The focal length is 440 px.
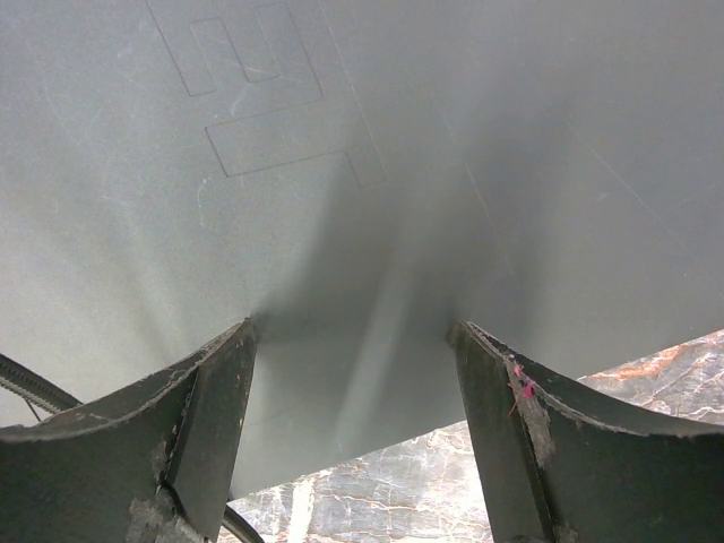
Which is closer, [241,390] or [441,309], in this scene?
[241,390]

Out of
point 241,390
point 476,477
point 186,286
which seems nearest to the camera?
point 241,390

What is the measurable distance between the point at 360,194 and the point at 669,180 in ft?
0.337

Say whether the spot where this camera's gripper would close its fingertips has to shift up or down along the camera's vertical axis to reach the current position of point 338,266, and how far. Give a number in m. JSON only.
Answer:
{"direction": "up", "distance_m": 0.023}

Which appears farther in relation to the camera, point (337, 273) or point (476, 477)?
point (476, 477)

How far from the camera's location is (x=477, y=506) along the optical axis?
22.2cm

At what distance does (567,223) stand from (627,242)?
2.3 centimetres

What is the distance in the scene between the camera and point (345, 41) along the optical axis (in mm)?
135

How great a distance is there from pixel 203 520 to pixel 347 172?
104 millimetres

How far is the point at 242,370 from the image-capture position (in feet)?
0.436

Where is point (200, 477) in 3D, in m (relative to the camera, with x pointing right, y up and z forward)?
(-0.036, -0.046, 0.099)

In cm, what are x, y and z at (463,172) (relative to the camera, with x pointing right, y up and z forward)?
(3.4, 3.3, 14.5)

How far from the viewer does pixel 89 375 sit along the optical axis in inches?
6.23

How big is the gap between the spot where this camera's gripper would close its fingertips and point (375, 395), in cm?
2.8

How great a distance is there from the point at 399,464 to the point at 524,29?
0.622ft

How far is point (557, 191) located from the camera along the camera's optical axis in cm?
14.7

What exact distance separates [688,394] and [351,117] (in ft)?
0.667

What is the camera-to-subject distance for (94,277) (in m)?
0.150

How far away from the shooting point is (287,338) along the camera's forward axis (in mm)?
156

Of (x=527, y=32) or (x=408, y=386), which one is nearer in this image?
(x=527, y=32)

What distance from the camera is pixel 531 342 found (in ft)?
0.522

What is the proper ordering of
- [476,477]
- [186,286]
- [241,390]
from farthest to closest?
[476,477] > [186,286] > [241,390]

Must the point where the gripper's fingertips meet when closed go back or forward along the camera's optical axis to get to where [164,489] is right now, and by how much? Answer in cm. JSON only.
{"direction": "back", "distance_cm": 6.8}

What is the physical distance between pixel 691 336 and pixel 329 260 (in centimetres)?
13.2

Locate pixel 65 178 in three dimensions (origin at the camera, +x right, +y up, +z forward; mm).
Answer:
(-97, 31, 144)

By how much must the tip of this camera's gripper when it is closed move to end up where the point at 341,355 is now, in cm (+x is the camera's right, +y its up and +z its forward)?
(-0.5, -0.9, 0.9)

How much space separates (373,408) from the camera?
0.534 ft
